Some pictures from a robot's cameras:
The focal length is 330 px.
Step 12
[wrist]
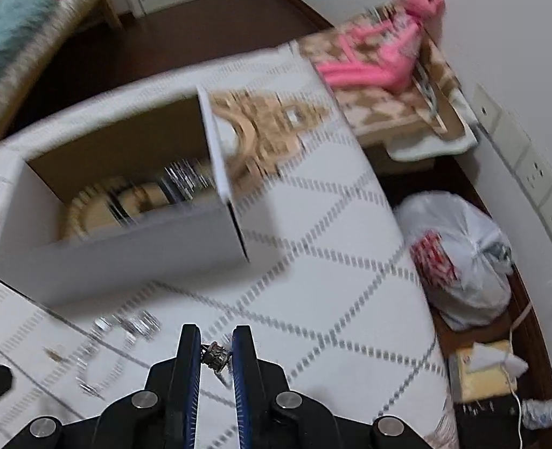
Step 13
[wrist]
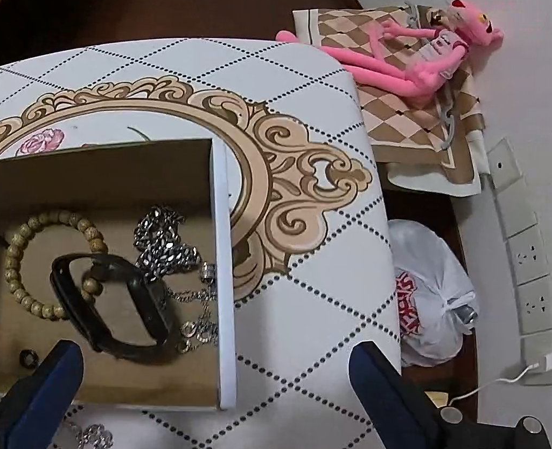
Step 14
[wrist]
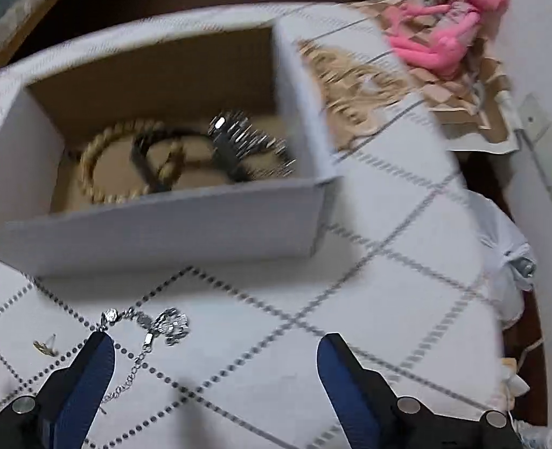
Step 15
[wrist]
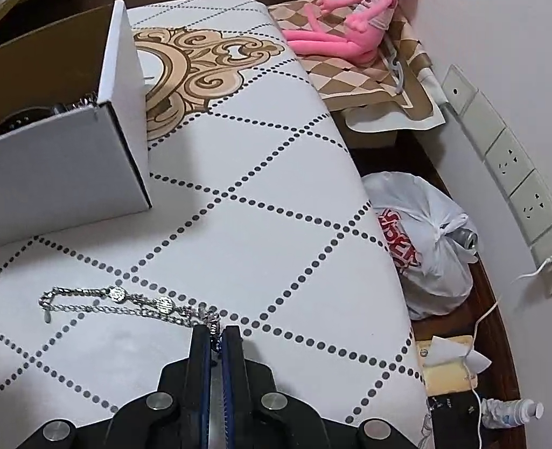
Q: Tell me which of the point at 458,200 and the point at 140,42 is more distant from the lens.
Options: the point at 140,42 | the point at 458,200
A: the point at 458,200
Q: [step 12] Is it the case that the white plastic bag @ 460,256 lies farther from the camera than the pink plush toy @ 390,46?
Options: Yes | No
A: No
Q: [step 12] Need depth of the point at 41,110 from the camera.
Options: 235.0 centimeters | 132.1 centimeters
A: 132.1 centimeters
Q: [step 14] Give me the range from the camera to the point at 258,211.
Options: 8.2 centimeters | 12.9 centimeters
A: 12.9 centimeters
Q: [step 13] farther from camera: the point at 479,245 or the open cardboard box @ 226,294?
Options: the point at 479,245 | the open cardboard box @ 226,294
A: the point at 479,245
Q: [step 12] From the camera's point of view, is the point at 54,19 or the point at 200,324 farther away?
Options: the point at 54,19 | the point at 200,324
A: the point at 54,19
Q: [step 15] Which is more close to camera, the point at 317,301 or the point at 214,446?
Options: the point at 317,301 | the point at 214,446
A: the point at 214,446
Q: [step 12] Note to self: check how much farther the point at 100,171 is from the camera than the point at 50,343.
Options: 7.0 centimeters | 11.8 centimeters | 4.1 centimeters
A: 7.0 centimeters
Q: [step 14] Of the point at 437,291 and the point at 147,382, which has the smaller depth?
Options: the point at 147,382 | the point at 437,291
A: the point at 147,382
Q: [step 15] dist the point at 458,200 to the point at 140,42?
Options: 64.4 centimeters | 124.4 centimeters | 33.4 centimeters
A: 64.4 centimeters
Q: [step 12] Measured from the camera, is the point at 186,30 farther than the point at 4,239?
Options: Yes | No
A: Yes
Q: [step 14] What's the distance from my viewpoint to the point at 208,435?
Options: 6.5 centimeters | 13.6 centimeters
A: 13.6 centimeters
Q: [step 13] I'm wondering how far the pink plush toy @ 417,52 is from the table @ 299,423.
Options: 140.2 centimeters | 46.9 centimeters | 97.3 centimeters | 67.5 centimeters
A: 67.5 centimeters
